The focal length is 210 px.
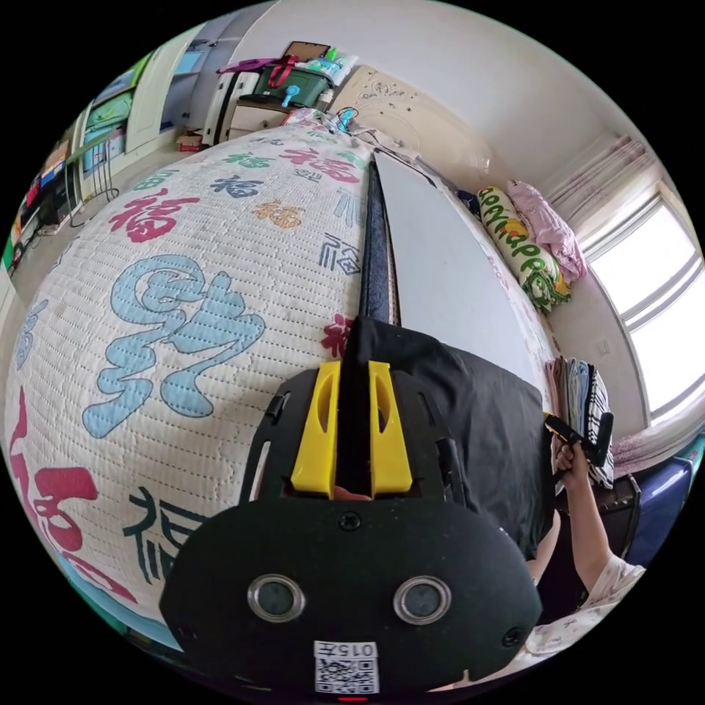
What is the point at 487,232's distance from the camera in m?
1.319

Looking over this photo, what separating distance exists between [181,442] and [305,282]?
0.206 metres

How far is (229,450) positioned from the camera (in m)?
0.134

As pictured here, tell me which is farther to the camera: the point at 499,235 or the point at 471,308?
the point at 499,235

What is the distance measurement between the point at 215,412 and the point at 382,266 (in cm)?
28.3

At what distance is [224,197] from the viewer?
0.224 metres

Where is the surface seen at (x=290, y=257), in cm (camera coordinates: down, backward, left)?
(-12.9, -23.4, 8.0)

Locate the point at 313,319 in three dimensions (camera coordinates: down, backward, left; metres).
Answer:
(-0.044, -0.218, 0.045)

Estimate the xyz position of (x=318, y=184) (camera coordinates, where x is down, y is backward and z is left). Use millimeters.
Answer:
(-381, -349, 78)

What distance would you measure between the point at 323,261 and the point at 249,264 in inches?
3.82

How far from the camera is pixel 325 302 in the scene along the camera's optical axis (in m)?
0.234

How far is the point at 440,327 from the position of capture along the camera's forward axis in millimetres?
291

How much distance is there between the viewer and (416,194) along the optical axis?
614 mm

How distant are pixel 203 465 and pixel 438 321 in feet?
1.088

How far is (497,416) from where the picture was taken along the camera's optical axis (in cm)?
28.1

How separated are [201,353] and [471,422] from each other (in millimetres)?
318

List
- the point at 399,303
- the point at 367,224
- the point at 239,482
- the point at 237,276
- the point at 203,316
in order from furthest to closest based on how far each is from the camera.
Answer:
the point at 367,224, the point at 399,303, the point at 237,276, the point at 203,316, the point at 239,482

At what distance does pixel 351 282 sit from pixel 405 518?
264 mm

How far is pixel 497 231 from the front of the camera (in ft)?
3.938

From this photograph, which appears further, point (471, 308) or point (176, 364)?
point (471, 308)

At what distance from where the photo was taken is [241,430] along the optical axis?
146 millimetres

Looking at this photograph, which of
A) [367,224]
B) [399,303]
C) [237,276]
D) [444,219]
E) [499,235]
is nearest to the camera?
[237,276]

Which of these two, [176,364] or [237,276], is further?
[237,276]
